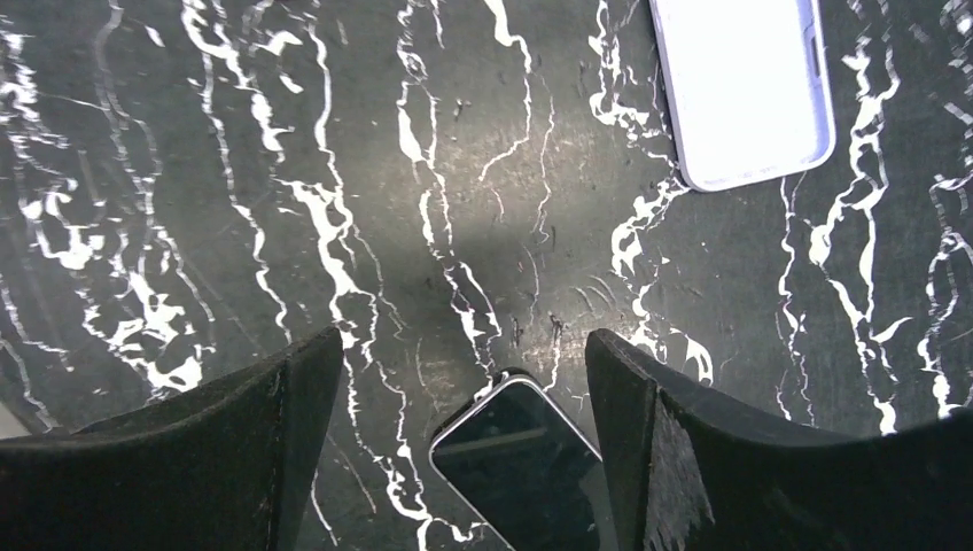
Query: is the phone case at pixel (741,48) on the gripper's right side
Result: yep
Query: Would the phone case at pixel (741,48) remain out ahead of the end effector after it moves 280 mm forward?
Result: nope
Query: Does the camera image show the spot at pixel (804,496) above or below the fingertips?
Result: below
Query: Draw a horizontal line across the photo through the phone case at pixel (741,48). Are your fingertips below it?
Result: yep
